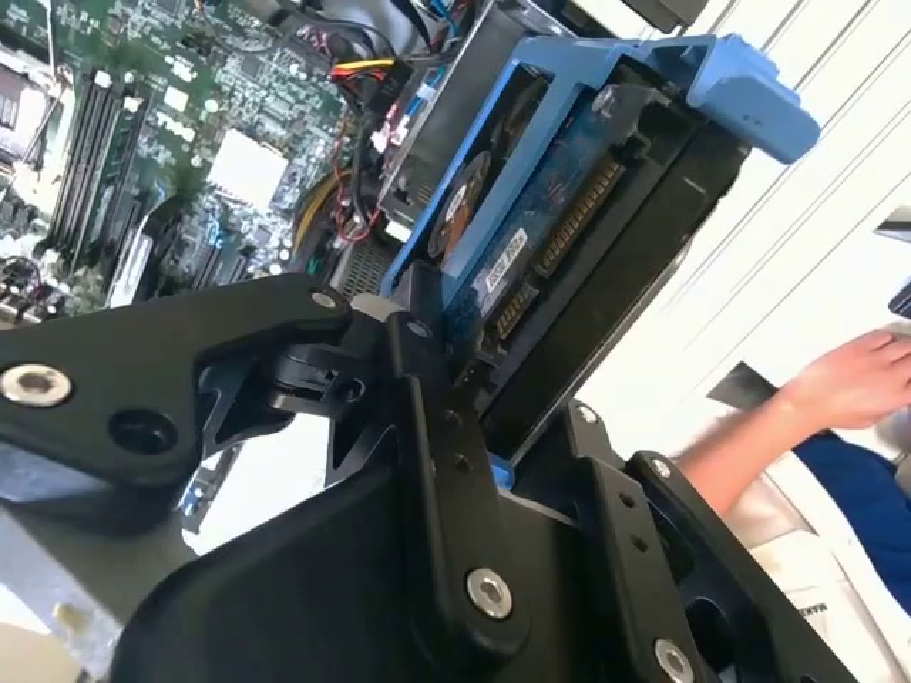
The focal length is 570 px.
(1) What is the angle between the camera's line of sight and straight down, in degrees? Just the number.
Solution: 33
